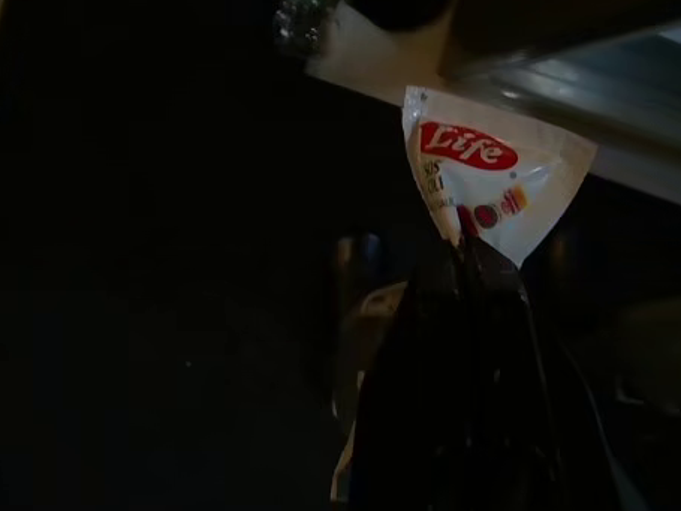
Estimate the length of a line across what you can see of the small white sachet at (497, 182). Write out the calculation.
Real size ≈ 3.4 cm
Opposite edges: (406, 152), (568, 207)
Size in pixels = sqrt((568 - 406)^2 + (207 - 152)^2) = 171 px
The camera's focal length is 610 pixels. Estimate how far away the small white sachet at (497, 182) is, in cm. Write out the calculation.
Depth = focal length * real size / size in pixels = 610 * 3.4 / 171 = 12.1 cm
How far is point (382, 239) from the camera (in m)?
0.60
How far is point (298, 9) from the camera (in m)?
0.54
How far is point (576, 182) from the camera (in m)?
0.12
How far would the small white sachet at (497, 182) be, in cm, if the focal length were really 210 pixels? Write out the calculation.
Depth = focal length * real size / size in pixels = 210 * 3.4 / 171 = 4.2 cm
